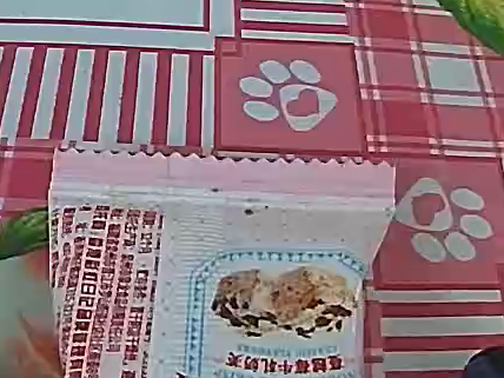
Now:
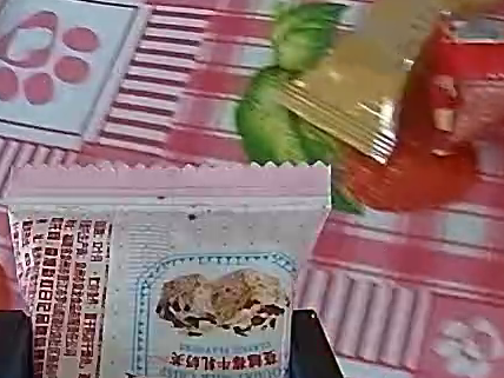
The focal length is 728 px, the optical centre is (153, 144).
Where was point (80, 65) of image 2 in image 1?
out of view
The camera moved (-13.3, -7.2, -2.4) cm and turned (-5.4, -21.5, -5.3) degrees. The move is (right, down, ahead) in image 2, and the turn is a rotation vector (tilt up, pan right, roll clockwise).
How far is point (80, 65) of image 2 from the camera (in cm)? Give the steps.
Same point in image 1: out of view, so can't triangulate
Depth by eye: about 27.8 cm
